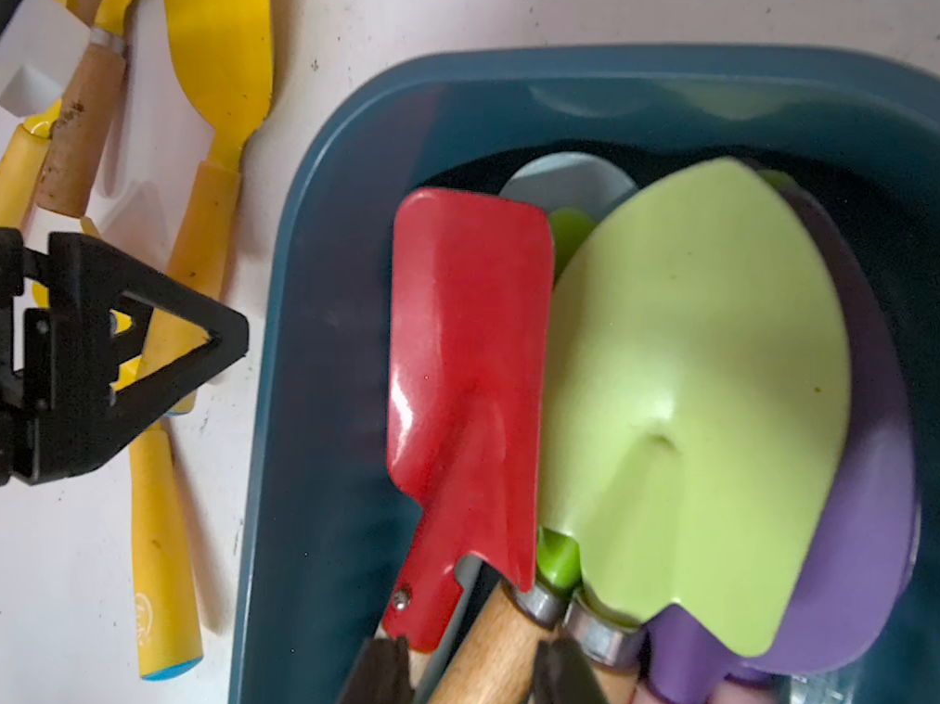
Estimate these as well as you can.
Suppose the red shovel seen at (x=472, y=242) slid a tiny bit left within the picture. Would its on-screen distance from the lime-green blade seen at (x=695, y=374) grow?
Options: no | yes
Answer: yes
Reading this photo left to right like a line of text, which comes first, the lime-green blade seen at (x=695, y=374) or the red shovel seen at (x=472, y=242)?
Options: the lime-green blade | the red shovel
Answer: the red shovel
